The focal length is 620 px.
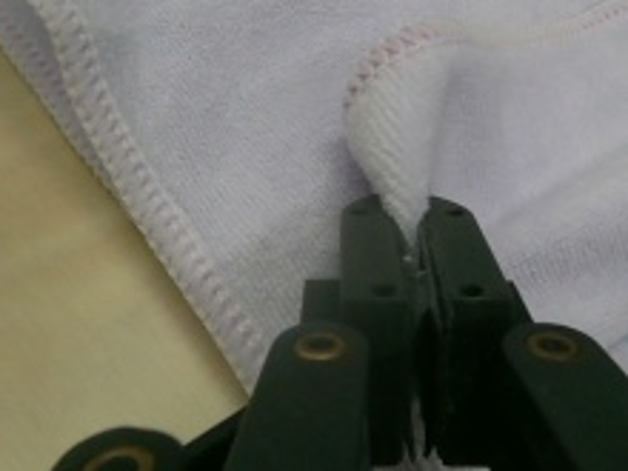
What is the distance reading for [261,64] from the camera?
0.456ft

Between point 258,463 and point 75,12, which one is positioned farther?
point 75,12

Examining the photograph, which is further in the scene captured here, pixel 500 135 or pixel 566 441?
pixel 500 135

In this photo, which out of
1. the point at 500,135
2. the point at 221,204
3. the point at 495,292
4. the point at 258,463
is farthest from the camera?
the point at 500,135

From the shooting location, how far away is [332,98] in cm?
14.1

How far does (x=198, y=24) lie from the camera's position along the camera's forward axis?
13.8cm

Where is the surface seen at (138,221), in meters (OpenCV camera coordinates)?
(-0.028, -0.002, 0.101)

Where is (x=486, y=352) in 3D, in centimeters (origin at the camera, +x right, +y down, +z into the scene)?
(2.1, 1.4, 7.6)

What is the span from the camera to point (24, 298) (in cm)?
11.7

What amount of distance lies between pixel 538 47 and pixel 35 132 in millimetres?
132

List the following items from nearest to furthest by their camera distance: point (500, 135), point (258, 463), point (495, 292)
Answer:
point (258, 463)
point (495, 292)
point (500, 135)

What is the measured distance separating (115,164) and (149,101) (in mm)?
19

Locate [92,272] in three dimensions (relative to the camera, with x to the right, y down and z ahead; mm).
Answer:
(-38, 6, 109)

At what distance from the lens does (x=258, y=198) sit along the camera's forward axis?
0.372 feet

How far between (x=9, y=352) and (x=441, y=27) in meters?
0.12

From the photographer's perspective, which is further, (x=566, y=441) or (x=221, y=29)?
(x=221, y=29)

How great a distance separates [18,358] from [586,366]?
94mm

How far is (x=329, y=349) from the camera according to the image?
0.07m

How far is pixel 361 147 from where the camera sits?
11.6 cm

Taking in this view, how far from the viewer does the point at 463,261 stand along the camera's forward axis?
8.5 centimetres

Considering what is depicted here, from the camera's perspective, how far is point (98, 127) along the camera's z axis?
108 millimetres

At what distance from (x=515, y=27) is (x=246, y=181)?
4.04 inches

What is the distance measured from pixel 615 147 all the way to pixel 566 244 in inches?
1.89
